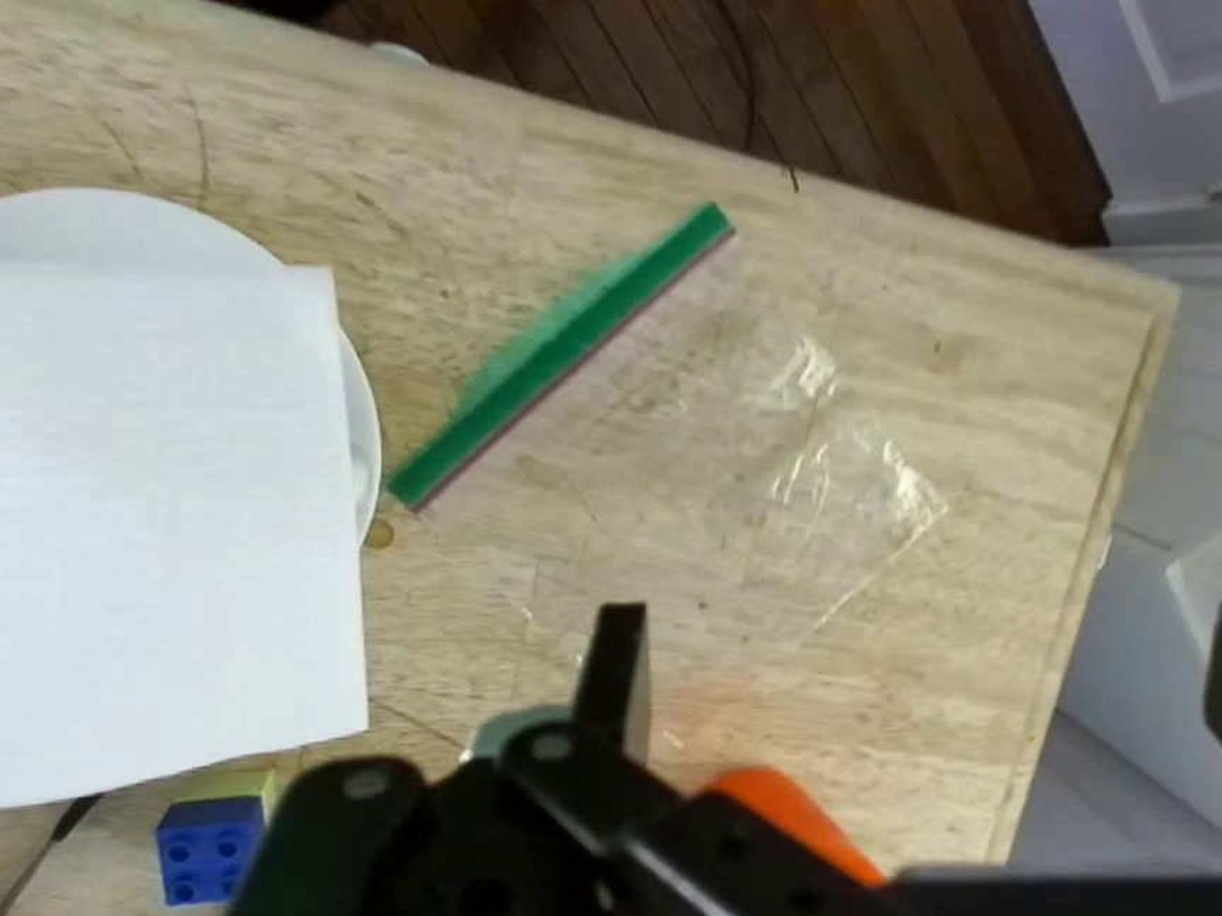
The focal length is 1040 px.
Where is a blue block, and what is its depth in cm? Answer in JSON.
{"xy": [211, 829], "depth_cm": 37.3}
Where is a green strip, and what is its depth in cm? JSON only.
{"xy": [622, 286], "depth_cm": 40.4}
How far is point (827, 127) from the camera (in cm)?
132.4
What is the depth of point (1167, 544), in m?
0.600
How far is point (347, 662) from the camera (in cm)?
31.3
